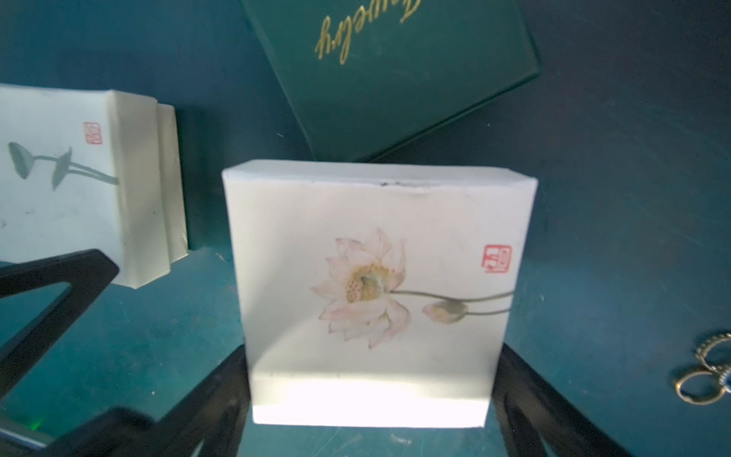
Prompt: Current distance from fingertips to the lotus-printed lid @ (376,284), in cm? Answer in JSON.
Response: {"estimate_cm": 3.8}

